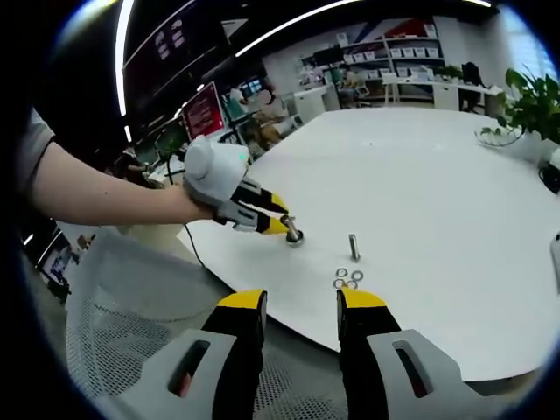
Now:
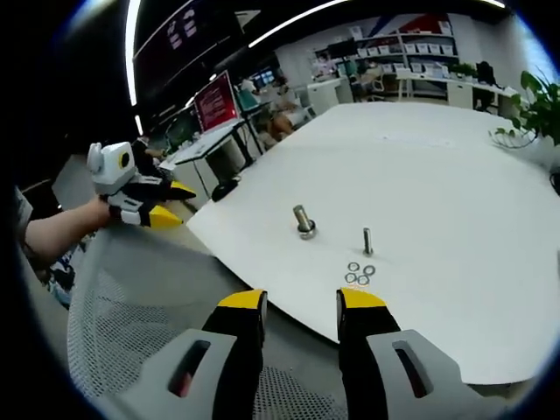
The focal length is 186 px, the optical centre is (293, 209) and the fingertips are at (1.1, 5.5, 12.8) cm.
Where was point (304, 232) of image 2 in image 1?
[292, 241]
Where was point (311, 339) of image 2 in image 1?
[305, 346]
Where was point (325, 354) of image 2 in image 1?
[320, 361]
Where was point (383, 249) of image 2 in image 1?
[370, 254]
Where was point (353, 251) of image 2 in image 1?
[341, 257]
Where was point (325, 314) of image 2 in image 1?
[317, 321]
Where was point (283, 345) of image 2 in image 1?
[278, 353]
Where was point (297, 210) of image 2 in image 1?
[284, 220]
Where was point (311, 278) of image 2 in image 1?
[301, 286]
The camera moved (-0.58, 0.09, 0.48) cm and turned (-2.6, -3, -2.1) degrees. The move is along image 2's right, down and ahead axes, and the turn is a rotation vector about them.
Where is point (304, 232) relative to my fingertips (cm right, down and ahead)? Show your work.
In image 1: (292, 241)
Lens distortion: small
With the camera's turn undone = (292, 241) rotated by (2.6, 3, 2.1) degrees = (301, 233)
Parallax in x = 301 - 304 = -3 px, too small to triangulate
Depth ≈ 34.3 cm
Right of the camera = (x - centre x) · depth / focal length = (304 - 293) · 34.3 / 186 = 2.0 cm
Down from the camera = (y - centre y) · depth / focal length = (232 - 209) · 34.3 / 186 = 4.2 cm
From the fingertips = (right, down, depth) - fingertips = (2.0, 4.2, 34.3) - (1.1, 5.5, 12.8) = (0.9, -1.3, 21.5) cm
Would closing now pinch that exact spot? no
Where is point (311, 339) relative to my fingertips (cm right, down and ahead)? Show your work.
In image 1: (305, 346)
Lens distortion: too large to triangulate
Depth ≈ 20.8 cm
Right of the camera ≈ 2.4 cm
Down from the camera ≈ 17.7 cm
From the fingertips = (right, down, depth) - fingertips = (2.4, 17.7, 20.8) - (1.1, 5.5, 12.8) = (1.3, 12.2, 8.0) cm
Would closing now pinch that exact spot? no
